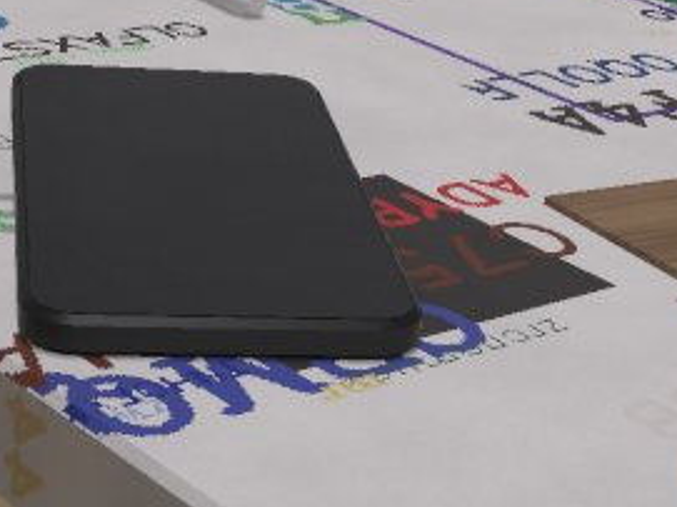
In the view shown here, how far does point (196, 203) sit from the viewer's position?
439mm

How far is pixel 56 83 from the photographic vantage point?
0.506m

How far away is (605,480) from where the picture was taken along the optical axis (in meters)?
0.357

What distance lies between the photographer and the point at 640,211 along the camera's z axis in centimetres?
47.9

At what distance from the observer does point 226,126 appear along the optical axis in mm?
489

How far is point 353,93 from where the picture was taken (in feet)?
1.803

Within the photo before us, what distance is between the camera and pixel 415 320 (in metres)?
0.396

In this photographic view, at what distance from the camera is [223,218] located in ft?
1.420
